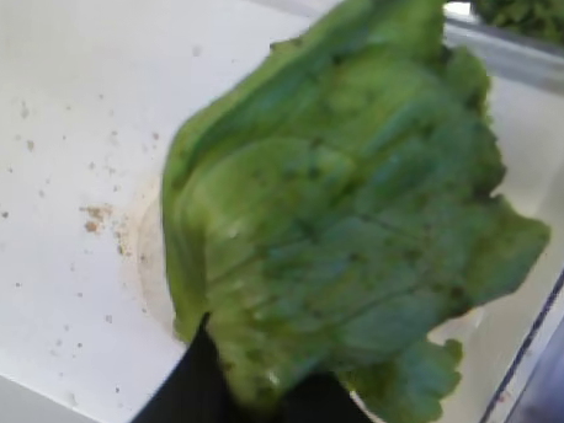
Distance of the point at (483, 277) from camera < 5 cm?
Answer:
no
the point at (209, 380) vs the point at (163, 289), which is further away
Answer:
point at (163, 289)
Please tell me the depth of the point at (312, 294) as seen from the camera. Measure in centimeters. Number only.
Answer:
9.3
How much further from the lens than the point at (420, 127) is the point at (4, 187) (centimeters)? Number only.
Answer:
16.0
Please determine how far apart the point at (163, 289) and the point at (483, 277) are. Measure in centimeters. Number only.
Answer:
17.9
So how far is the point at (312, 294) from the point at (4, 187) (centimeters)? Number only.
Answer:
20.9
